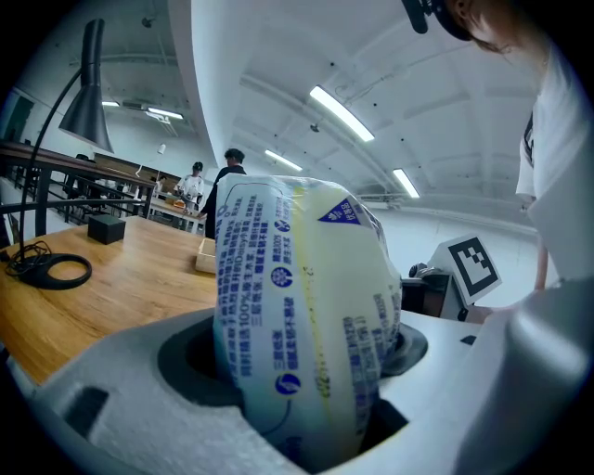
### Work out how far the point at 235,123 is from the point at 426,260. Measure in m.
Approximately 6.89m.

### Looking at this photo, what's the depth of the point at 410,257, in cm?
Depth: 374cm.

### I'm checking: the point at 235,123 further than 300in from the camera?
Nope.

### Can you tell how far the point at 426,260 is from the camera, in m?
Looks like 3.32m.

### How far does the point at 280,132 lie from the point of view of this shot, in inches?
137in, roughly.

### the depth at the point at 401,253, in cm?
Around 403cm.

